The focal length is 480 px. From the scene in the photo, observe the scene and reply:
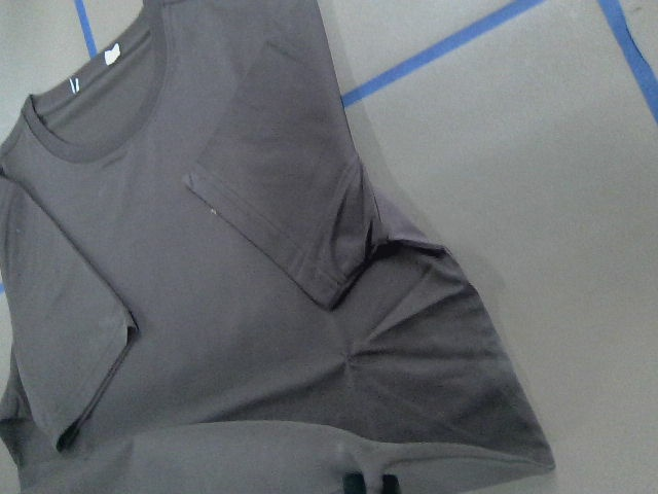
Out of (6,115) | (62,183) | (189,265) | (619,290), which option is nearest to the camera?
(619,290)

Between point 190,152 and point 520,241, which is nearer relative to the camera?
point 520,241

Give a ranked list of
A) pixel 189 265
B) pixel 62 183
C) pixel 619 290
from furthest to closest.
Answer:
pixel 62 183
pixel 189 265
pixel 619 290

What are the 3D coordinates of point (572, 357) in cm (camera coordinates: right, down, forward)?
(15.2, 7.0, 29.8)

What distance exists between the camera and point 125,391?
1.411ft

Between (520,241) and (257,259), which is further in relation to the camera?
(257,259)

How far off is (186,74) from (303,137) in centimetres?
13.3

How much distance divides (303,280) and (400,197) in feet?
0.321

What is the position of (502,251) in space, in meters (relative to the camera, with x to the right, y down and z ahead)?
(0.114, 0.004, 0.316)

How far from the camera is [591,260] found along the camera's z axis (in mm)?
295

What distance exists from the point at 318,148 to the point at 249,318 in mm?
147

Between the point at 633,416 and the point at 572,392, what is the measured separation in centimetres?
3.5

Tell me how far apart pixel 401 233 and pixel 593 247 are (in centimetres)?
12.2

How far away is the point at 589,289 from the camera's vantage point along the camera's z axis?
11.63 inches

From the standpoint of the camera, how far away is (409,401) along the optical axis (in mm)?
328

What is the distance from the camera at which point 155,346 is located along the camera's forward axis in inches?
16.57

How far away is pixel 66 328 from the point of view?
46.4 cm

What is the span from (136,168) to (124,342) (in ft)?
0.523

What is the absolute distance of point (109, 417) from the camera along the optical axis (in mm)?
436

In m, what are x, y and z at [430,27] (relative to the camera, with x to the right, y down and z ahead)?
(0.071, -0.156, 0.339)

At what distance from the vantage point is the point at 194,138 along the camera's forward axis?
0.412 meters

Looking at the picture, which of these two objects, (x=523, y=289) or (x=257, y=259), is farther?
(x=257, y=259)

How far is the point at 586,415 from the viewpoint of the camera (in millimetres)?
293
